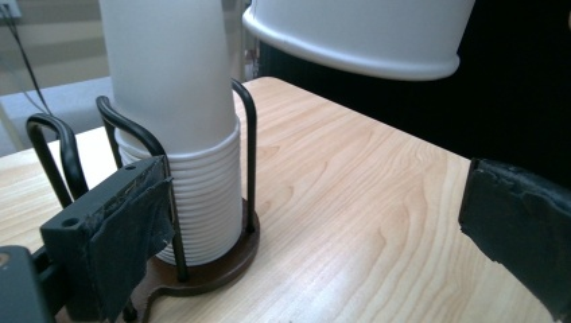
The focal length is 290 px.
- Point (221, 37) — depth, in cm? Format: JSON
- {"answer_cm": 15}
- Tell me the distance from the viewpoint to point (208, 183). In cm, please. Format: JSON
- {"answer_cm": 18}
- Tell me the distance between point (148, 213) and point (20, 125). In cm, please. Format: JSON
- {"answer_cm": 165}
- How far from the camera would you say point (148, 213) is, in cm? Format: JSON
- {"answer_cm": 8}
